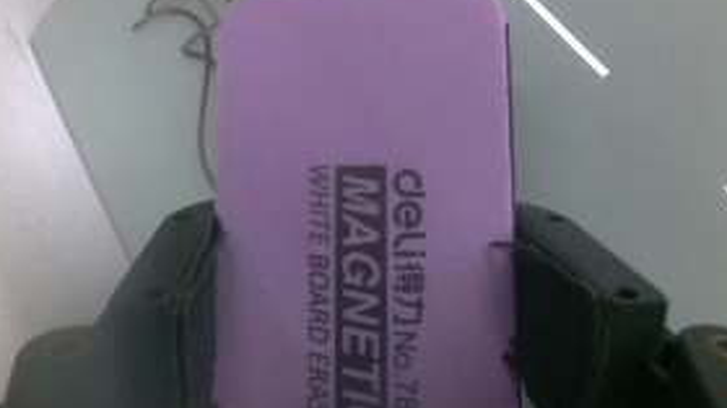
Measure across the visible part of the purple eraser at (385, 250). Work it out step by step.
Physical size ~ 4.1 cm
Opposite edges: (221, 250), (502, 250)
Size in the image = 502 - 221 = 281 px
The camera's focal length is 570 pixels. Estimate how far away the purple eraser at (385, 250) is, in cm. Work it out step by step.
Depth = focal length * physical size / size in the image = 570 * 4.1 / 281 = 8.3 cm
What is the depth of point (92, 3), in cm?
17.7
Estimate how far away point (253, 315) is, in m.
0.083
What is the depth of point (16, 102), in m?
0.173
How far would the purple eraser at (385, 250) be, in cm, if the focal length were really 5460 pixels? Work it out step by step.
Depth = focal length * physical size / size in the image = 5460 * 4.1 / 281 = 79.7 cm
